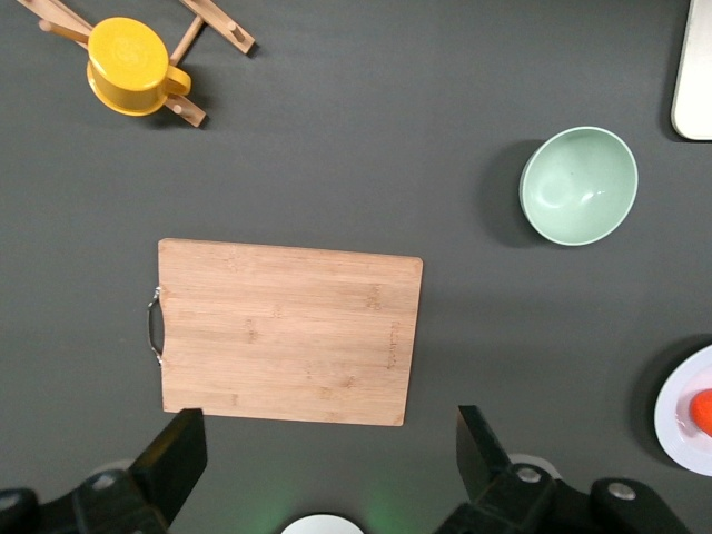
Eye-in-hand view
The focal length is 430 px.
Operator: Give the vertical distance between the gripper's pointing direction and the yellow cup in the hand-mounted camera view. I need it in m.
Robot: 0.224 metres up
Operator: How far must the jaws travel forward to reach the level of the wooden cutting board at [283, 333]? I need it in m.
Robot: 0.399 metres
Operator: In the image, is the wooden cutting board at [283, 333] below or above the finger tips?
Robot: above
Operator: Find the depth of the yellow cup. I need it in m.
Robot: 0.405 metres
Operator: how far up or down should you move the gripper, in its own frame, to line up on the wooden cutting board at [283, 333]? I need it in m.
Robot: 0.054 metres down
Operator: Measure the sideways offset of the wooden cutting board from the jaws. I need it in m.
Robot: 0.091 metres left
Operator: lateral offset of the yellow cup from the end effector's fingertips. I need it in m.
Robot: 0.206 metres left
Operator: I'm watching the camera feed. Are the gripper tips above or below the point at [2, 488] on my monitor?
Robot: above
